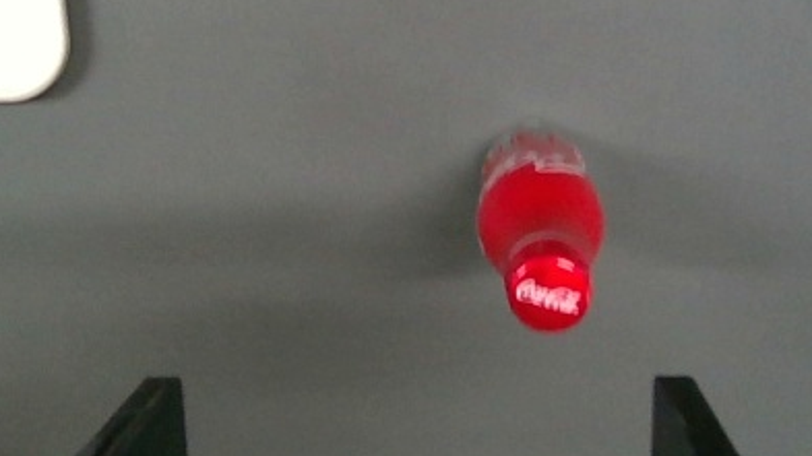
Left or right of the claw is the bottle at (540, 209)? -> right
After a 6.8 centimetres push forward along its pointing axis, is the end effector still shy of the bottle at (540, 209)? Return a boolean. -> True
